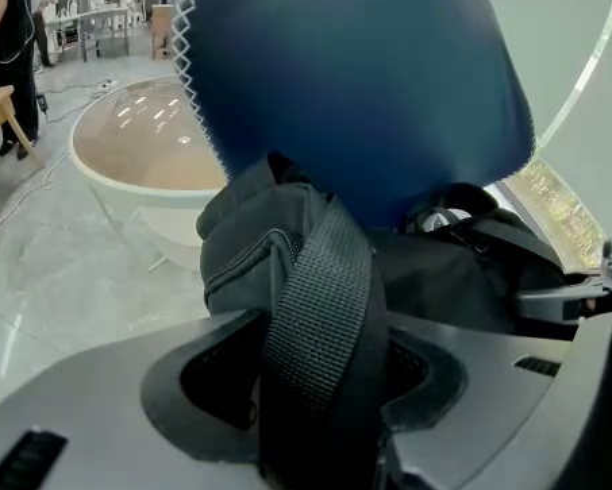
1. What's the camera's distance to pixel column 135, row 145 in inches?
17.7 inches.
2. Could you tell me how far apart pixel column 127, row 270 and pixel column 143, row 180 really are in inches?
11.9 inches.
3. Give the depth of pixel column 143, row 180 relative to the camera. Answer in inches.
20.2 inches.
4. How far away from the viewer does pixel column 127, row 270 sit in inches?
21.5 inches.
